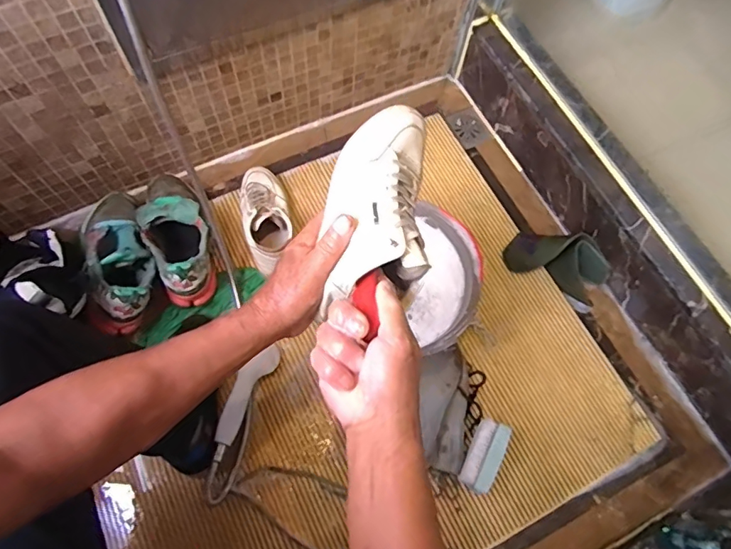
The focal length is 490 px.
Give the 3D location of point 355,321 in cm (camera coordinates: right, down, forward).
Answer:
(-0.9, 4.1, 42.5)

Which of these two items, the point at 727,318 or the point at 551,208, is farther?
the point at 551,208

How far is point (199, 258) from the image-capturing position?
2.899 ft

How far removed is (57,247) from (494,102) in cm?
94.0

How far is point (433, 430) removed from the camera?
33.81 inches

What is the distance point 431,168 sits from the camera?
107.3 centimetres

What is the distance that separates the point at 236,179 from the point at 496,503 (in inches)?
32.24

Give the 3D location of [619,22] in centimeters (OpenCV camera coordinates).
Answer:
(65.6, -65.0, 128.2)

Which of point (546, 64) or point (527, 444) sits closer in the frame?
point (527, 444)

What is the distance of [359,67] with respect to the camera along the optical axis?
1.062m

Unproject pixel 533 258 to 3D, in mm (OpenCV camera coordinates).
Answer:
(339, -32, 998)

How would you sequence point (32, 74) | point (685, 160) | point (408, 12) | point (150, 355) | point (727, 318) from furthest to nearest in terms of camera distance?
point (685, 160) > point (408, 12) > point (727, 318) > point (32, 74) > point (150, 355)

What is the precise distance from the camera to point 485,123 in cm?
119.0

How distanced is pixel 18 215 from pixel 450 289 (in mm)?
873

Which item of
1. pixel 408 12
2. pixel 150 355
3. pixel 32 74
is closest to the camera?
pixel 150 355

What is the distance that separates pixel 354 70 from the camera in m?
1.061

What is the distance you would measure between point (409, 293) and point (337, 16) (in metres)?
0.654

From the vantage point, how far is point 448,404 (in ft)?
2.863

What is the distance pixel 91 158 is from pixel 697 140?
1366mm

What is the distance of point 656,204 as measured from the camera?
90.1cm

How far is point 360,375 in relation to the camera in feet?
1.346

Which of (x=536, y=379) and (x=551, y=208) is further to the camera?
(x=551, y=208)

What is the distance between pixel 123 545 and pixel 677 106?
59.72 inches
